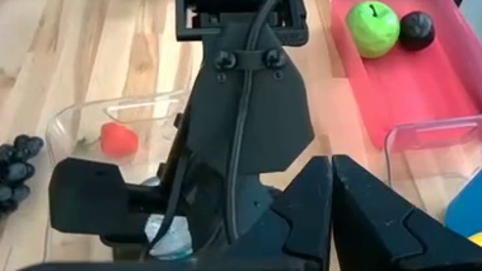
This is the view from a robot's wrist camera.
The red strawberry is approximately 40 millimeters in width.
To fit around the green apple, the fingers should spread 72 millimeters.
